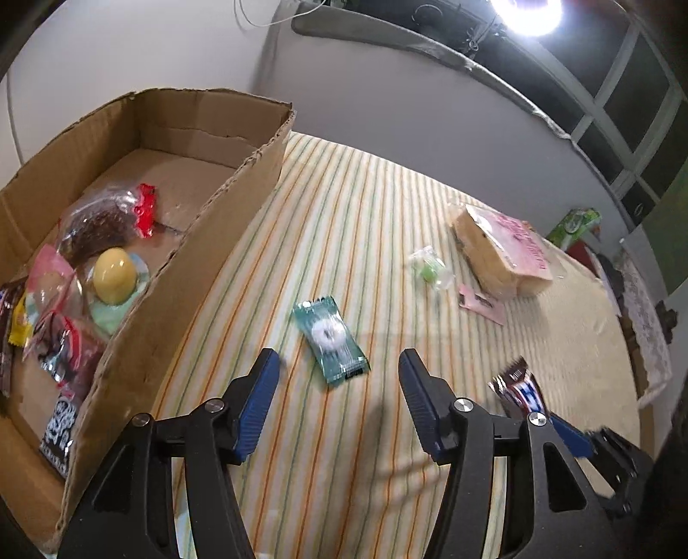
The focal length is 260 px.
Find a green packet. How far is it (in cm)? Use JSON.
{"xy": [340, 357], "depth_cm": 12.8}
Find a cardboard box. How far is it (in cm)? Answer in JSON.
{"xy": [211, 150], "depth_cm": 17.4}
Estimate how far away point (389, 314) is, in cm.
15.6
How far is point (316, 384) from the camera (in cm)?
11.9
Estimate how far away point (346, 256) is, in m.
0.171
